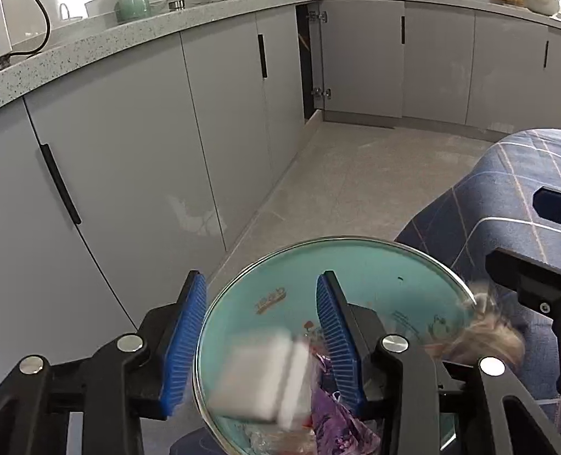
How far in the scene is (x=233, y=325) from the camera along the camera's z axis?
0.951 ft

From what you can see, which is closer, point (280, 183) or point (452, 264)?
point (452, 264)

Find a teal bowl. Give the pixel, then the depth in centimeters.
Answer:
[374,270], 31.3 centimeters

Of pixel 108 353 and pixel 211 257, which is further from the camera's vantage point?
pixel 211 257

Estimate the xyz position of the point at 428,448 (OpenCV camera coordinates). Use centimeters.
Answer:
(2.8, 4.1, 4.9)

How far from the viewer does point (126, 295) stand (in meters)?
0.646

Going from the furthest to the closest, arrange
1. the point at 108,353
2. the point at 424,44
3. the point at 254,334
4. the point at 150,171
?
1. the point at 424,44
2. the point at 150,171
3. the point at 254,334
4. the point at 108,353

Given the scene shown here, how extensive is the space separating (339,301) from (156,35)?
0.621 metres

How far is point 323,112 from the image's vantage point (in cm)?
190.3

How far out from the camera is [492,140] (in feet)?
5.350

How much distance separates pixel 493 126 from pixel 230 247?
1567mm

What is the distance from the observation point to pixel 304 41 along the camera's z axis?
168.0 centimetres

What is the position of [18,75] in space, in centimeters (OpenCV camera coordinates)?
(-33.7, -19.0, 30.6)

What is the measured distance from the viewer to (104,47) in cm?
42.6

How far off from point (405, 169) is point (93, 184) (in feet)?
4.451

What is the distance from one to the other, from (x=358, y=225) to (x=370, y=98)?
901 millimetres

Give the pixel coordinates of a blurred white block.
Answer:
(264, 385)

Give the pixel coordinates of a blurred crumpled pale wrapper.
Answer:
[486,330]

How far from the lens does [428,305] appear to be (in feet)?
0.940

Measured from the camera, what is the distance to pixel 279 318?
0.343 meters
